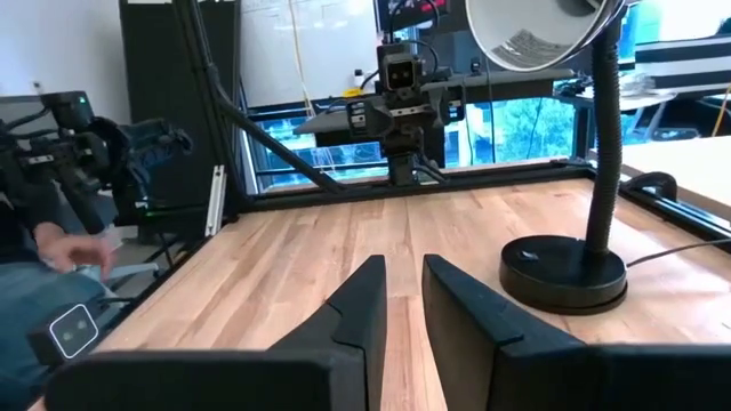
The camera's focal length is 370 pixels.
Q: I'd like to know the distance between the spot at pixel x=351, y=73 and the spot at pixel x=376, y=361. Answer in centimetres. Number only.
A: 320.5
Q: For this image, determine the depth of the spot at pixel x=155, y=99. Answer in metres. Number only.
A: 2.582
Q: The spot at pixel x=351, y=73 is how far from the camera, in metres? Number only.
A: 3.058
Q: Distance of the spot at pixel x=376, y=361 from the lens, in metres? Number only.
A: 0.073
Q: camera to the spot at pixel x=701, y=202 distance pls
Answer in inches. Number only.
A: 25.1
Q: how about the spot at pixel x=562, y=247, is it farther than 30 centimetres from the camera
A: Yes.
